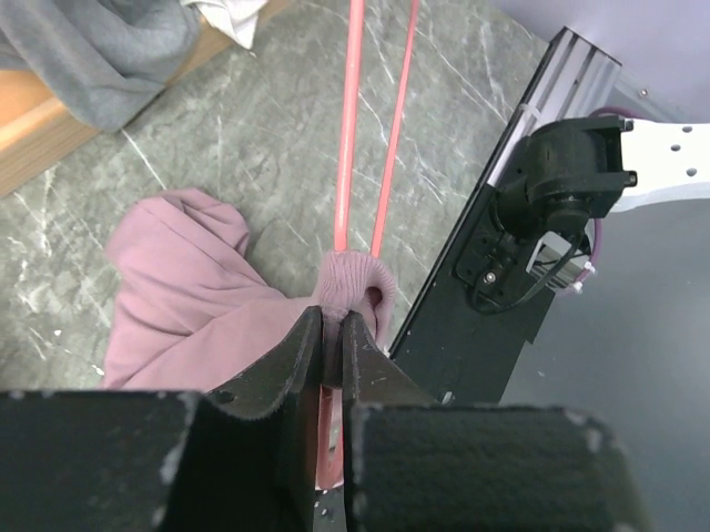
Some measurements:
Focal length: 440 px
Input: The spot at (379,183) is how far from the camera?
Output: 45.7 centimetres
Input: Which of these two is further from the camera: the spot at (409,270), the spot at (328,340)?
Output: The spot at (409,270)
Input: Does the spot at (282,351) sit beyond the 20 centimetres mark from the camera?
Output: No
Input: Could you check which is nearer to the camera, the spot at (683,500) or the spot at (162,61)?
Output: The spot at (162,61)
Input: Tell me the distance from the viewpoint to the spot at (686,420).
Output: 47.7 centimetres
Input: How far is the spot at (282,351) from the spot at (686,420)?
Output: 55.8 centimetres
